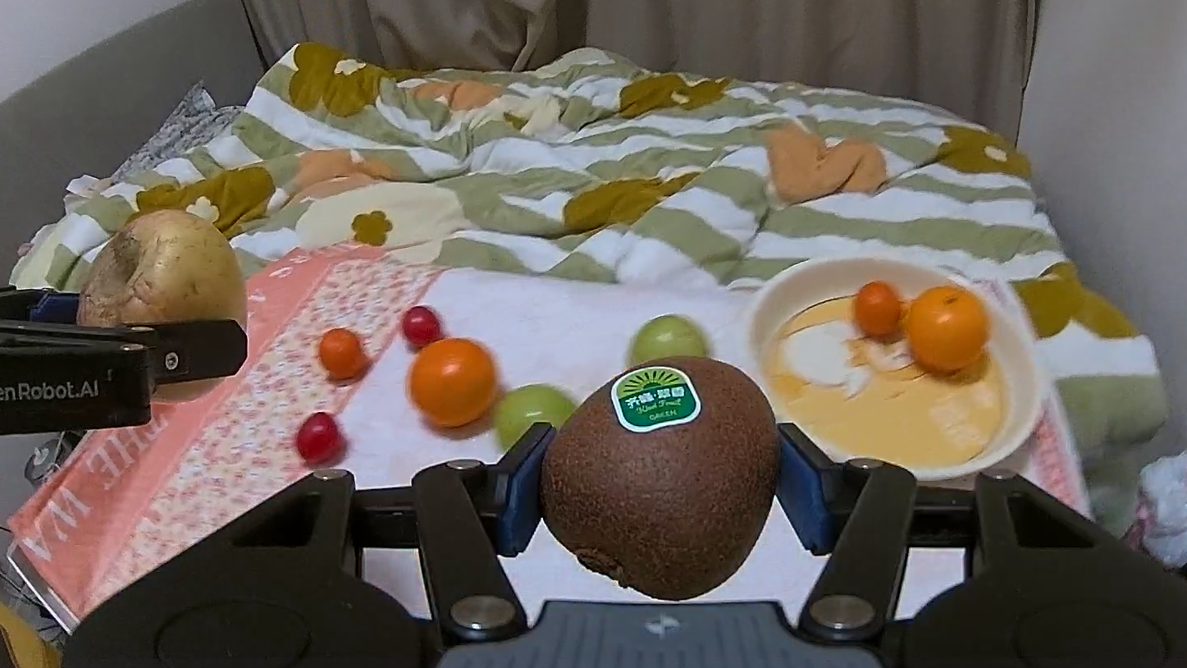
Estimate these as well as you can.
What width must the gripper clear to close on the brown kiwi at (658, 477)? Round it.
4 centimeters
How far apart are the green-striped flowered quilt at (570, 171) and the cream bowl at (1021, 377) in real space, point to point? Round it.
77 centimeters
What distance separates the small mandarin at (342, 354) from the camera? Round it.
38 centimeters
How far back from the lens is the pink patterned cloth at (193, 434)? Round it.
34 centimeters
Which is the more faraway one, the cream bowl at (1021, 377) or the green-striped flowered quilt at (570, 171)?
The green-striped flowered quilt
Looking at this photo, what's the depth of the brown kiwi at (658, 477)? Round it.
11 centimeters
